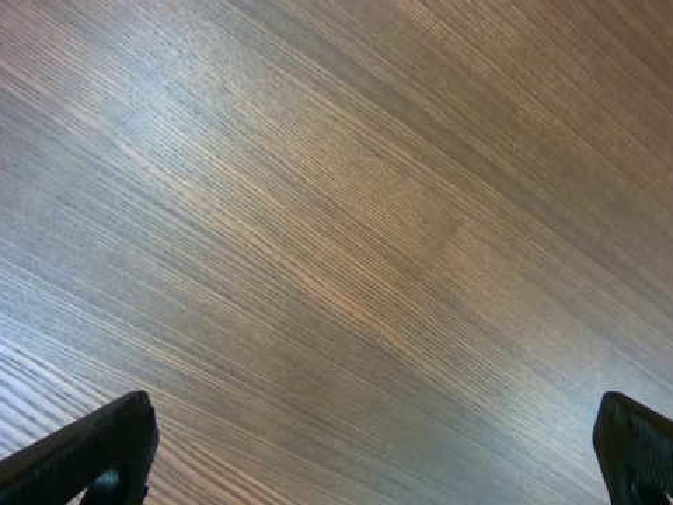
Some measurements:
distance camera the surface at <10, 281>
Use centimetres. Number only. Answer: 27.8
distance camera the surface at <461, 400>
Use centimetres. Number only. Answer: 32.2
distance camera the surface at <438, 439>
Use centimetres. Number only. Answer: 32.3
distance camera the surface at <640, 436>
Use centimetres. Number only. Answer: 7.5
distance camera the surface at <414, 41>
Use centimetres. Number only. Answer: 29.1
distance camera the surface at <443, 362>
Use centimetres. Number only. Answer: 31.7
